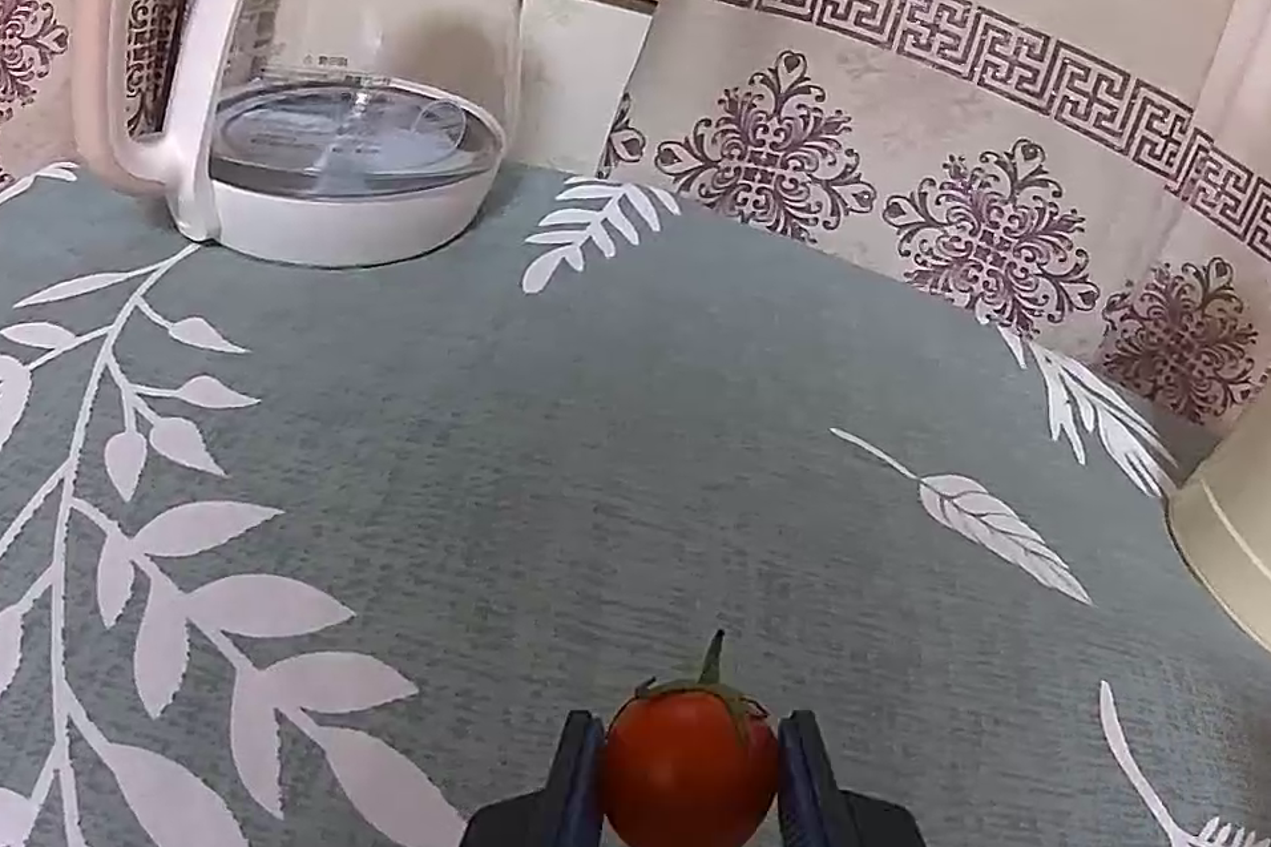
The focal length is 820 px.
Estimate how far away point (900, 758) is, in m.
0.196
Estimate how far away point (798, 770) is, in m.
0.105
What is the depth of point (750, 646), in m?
0.208
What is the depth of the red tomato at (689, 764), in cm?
12.0
